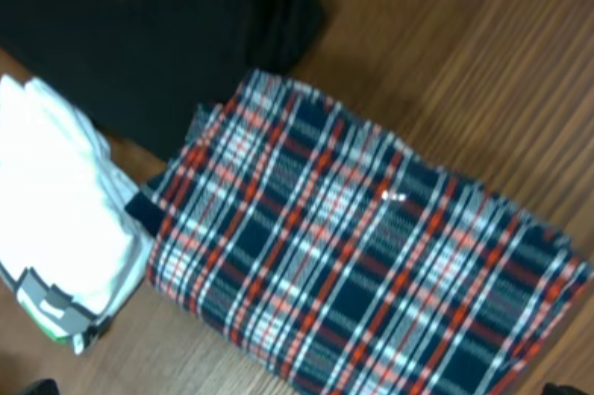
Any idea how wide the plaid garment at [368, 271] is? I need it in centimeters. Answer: Around 15.8 centimeters, I'd say.
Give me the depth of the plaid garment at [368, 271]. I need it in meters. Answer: 0.282 meters, roughly.
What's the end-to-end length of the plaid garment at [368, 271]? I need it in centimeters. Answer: around 24.5 centimeters
